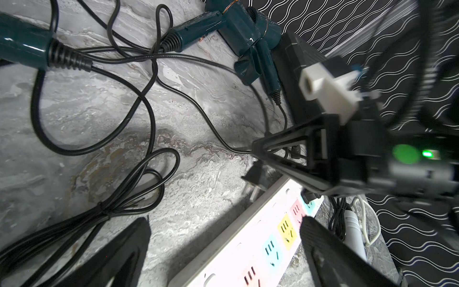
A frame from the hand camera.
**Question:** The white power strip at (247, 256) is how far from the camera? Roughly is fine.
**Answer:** Looks like 18 cm.

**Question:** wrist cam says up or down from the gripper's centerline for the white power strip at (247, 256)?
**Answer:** It has to go down to point at the white power strip at (247, 256).

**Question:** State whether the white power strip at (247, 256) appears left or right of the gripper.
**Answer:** Right, no doubt.

